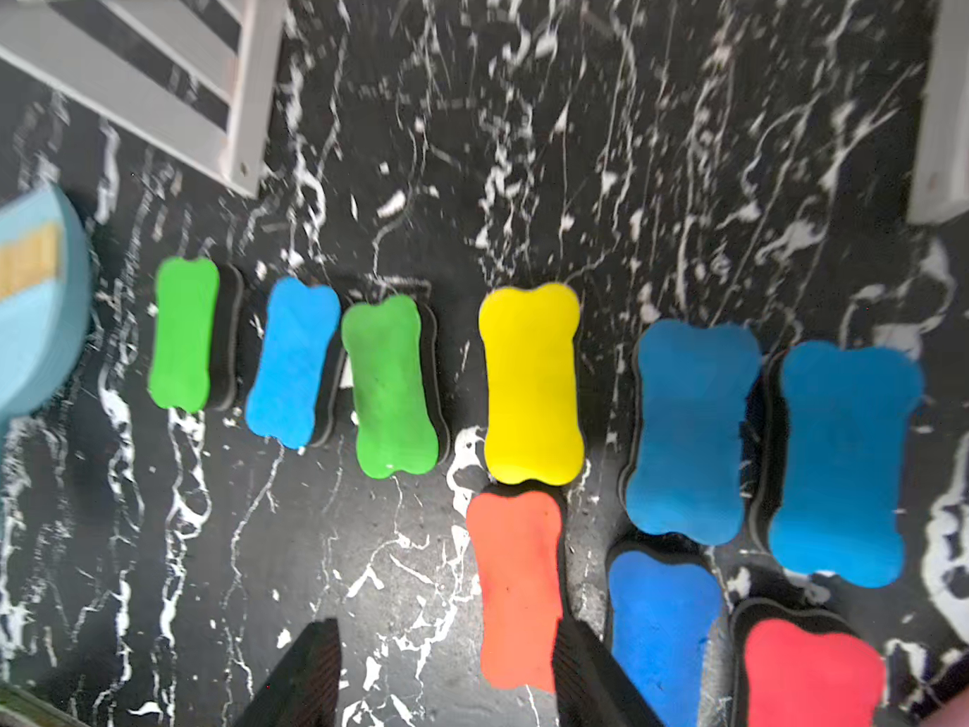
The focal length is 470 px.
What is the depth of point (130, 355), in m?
0.275
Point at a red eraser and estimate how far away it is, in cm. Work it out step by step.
Location: (513, 525)
Endpoints: (482, 592), (559, 591)
Apparent size = sqrt((559 - 482)^2 + (592 - 591)^2) = 77 px
Physical size: about 3.0 cm
Depth = focal length * physical size / apparent size = 470 * 3.0 / 77 = 18.3 cm
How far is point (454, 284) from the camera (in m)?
0.216
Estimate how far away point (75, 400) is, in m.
0.288
